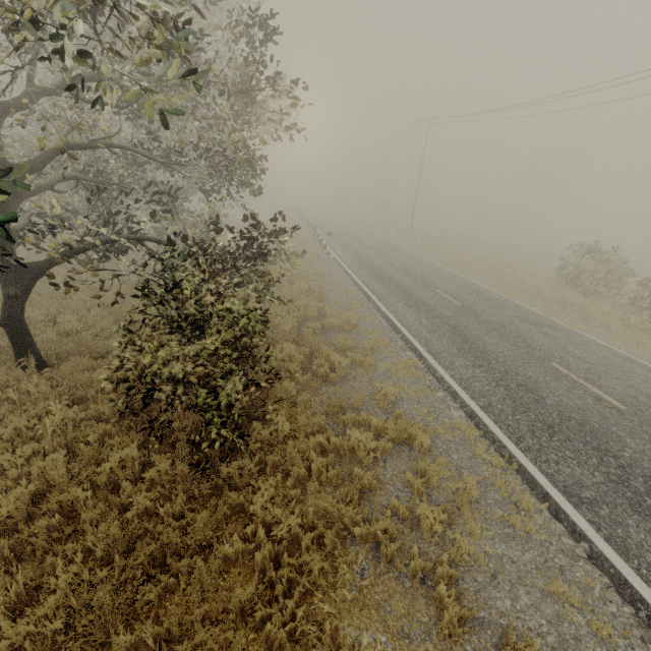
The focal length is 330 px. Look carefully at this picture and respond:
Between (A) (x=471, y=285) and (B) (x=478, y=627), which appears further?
(A) (x=471, y=285)

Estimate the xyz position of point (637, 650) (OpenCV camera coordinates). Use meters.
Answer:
(3.61, 3.76, 3.77)

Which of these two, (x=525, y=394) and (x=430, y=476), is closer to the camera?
(x=430, y=476)

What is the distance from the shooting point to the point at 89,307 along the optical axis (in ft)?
39.0

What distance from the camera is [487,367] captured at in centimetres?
937

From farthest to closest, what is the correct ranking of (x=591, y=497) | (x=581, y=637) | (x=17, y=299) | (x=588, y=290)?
1. (x=588, y=290)
2. (x=17, y=299)
3. (x=591, y=497)
4. (x=581, y=637)

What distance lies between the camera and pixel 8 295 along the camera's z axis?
7113 millimetres

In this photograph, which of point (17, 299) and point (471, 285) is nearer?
point (17, 299)

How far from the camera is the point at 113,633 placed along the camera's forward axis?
3361 millimetres

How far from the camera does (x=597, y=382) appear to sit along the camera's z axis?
29.2 ft

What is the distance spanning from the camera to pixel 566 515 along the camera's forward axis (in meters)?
5.21

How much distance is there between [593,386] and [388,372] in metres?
5.44

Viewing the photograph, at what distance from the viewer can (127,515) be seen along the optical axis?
4.82 metres

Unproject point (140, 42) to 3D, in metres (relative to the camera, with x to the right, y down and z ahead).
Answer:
(-1.84, -2.82, 3.24)

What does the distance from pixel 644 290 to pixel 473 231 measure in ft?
114

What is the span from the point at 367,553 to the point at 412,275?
54.0 ft

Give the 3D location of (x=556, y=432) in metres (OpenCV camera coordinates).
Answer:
(4.92, 2.28, 6.92)

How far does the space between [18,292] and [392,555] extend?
9067 mm

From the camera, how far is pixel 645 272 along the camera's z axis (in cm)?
2719

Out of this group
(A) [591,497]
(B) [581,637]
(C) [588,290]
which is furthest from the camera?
(C) [588,290]

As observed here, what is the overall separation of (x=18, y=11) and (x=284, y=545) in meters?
6.32

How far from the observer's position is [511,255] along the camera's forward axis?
28281 millimetres
